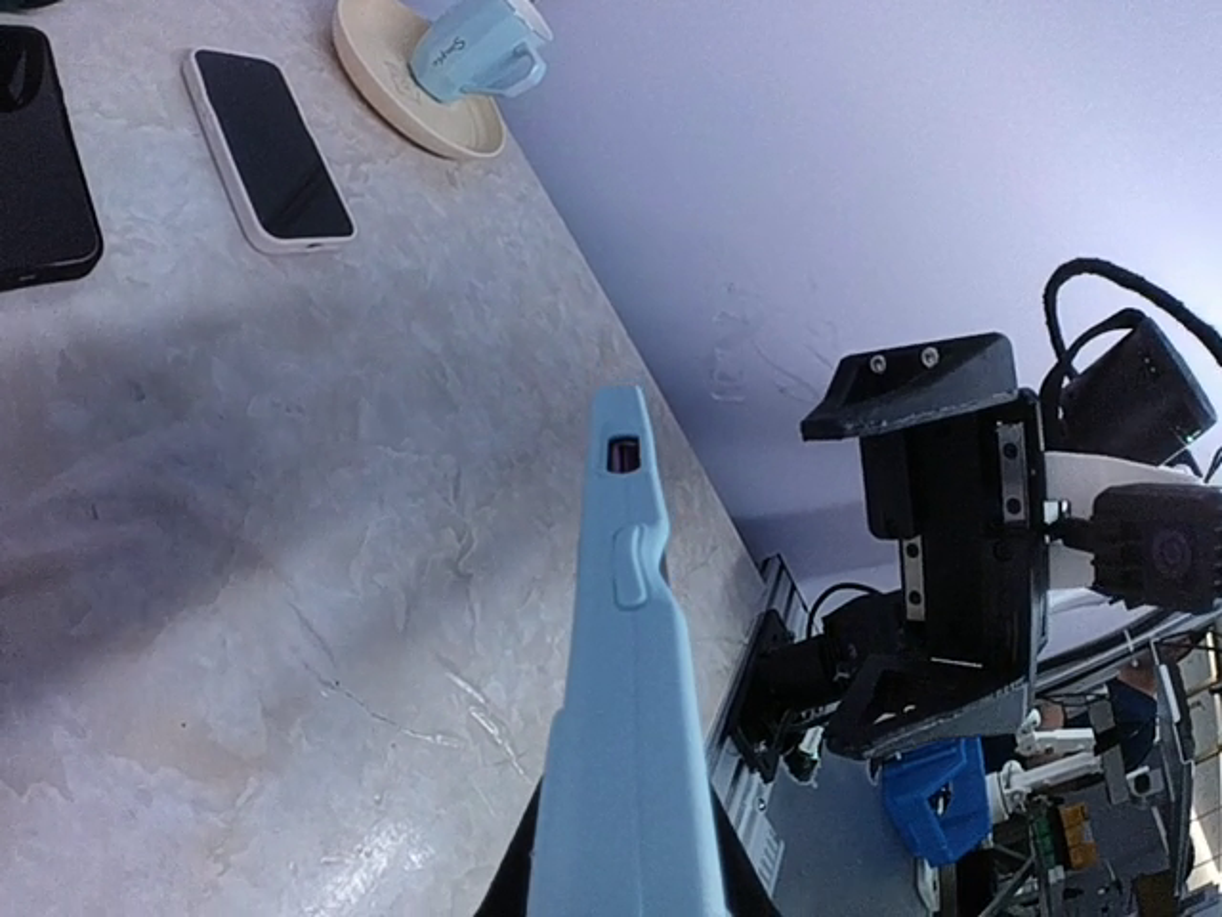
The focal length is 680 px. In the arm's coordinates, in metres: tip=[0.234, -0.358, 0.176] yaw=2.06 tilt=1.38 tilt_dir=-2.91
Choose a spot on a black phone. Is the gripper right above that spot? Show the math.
Black phone: pixel (48, 220)
Where the gripper would land: (207, 848)
Error right in the picture ~ -0.165 m
Error up in the picture ~ 0.168 m
Picture right, in the arm's axes = (cos(yaw), sin(yaw)) = (cos(2.06), sin(2.06)) = (-0.470, 0.883)
Picture up, in the arm's axes = (-sin(yaw), cos(yaw)) = (-0.883, -0.470)
Move = error right * picture right + error up * picture up = -0.165 * (-0.470, 0.883) + 0.168 * (-0.883, -0.470) = (-0.071, -0.225) m
Target = tip + move = (0.234, -0.358) + (-0.071, -0.225) = (0.163, -0.583) m
Distance to move = sqrt((-0.071)**2 + (-0.225)**2) = 0.236 m
Lined up (within 0.02 m)? 0.236 >= 0.02, so no
